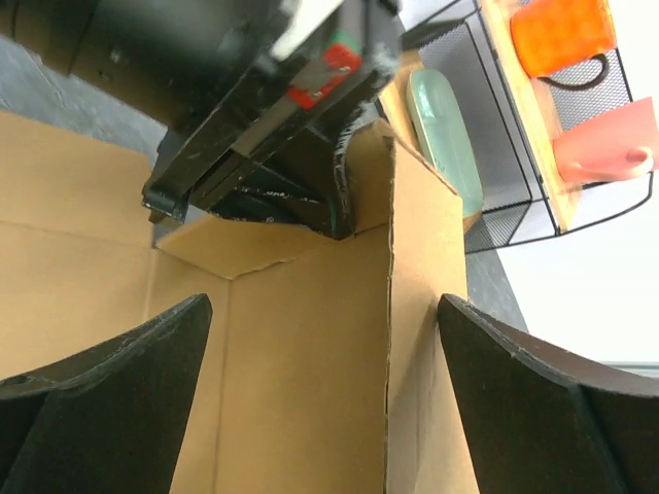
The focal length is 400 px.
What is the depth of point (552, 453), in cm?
7.4
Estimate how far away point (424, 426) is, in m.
0.134
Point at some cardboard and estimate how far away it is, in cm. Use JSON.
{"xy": [325, 376], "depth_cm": 20.7}
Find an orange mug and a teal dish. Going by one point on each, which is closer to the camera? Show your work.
Orange mug: pixel (557, 35), depth ≈ 43.0 cm
Teal dish: pixel (434, 108), depth ≈ 59.0 cm
Compare the depths: 43.0 < 59.0
Closer to the camera: orange mug
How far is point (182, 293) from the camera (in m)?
0.274
